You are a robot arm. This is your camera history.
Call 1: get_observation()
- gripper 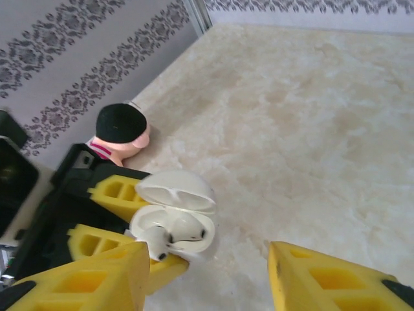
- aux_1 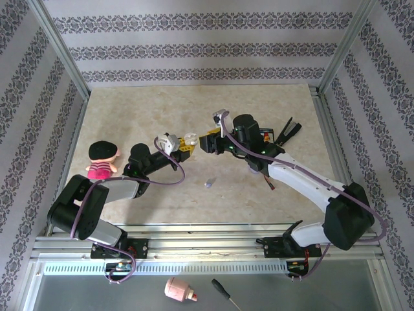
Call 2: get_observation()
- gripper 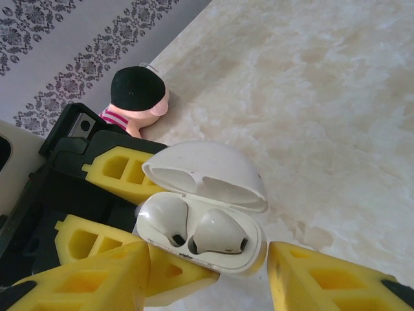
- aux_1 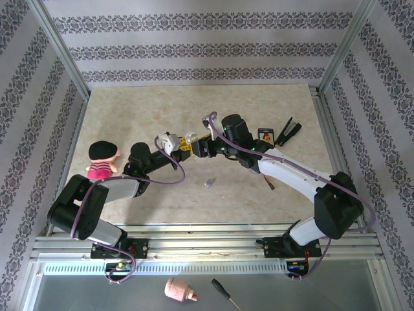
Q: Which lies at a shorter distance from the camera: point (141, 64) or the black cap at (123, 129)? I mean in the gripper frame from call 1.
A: the black cap at (123, 129)
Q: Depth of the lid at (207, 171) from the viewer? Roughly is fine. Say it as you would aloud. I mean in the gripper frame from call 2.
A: eight centimetres
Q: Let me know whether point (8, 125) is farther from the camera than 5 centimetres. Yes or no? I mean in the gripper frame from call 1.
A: yes
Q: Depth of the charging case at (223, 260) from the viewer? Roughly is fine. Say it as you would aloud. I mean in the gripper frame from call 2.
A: eight centimetres
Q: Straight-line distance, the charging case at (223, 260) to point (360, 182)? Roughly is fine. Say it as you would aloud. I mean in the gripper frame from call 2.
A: twenty-five centimetres
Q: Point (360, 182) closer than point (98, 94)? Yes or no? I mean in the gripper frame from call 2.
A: yes
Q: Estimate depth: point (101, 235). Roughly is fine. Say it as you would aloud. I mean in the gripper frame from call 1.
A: fourteen centimetres
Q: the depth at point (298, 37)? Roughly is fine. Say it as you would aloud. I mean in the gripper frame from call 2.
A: forty-three centimetres
